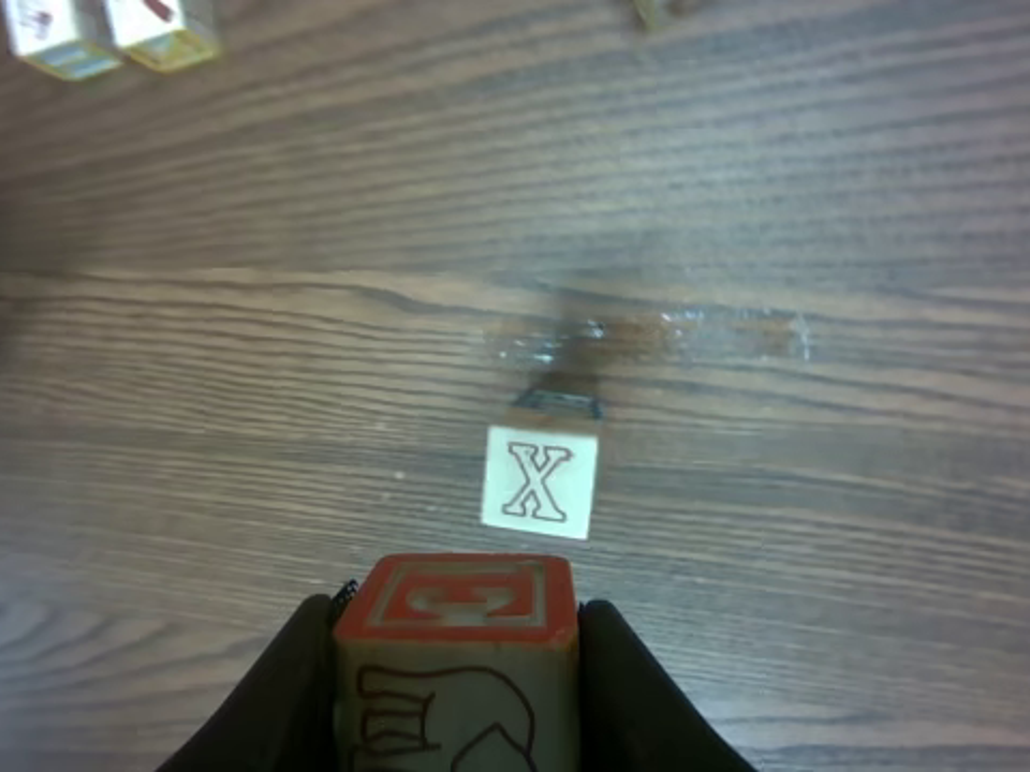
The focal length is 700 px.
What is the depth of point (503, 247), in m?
0.278
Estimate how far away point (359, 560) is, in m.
0.301
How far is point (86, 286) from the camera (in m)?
0.315
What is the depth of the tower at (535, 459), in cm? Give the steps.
Actual size ≈ 3.1 cm
Edges: (485, 452), (598, 468)
Size in pixels = sqrt((598 - 485)^2 + (468 - 452)^2) = 114 px
Distance from the camera = focal length * actual size / size in pixels = 700 * 3.1 / 114 = 19.0 cm
